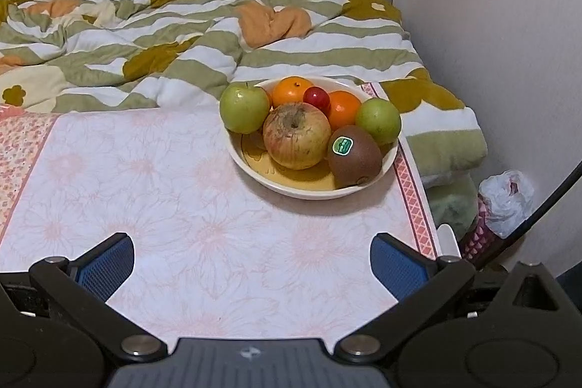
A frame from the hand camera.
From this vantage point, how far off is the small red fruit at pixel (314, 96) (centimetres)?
About 41.4 cm.
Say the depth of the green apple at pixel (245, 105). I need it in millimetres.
About 396 mm.
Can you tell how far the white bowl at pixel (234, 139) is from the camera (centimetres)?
About 41.9 cm.
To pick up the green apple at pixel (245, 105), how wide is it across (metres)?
About 0.053 m.
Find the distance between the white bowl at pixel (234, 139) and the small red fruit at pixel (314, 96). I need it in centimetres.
About 10.2 cm.
